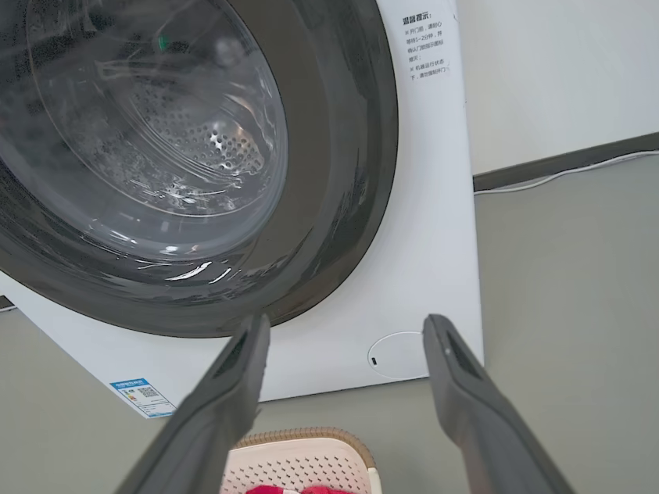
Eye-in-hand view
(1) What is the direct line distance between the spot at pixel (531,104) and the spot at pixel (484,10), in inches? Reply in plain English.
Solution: Straight-line distance, the spot at pixel (531,104) to the spot at pixel (484,10): 7.6 inches.
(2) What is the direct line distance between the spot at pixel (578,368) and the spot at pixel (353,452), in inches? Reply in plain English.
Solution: Straight-line distance, the spot at pixel (578,368) to the spot at pixel (353,452): 12.7 inches.
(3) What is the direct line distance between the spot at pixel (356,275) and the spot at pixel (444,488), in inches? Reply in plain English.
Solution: Straight-line distance, the spot at pixel (356,275) to the spot at pixel (444,488): 10.8 inches.
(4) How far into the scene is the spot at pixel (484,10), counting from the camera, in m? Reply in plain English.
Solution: Measured from the camera, the spot at pixel (484,10) is 0.671 meters away.
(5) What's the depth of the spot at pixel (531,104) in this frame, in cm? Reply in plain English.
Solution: In camera coordinates, the spot at pixel (531,104) has a depth of 75.0 centimeters.
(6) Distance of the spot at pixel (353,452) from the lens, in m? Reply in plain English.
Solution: The distance between the lens and the spot at pixel (353,452) is 0.381 meters.
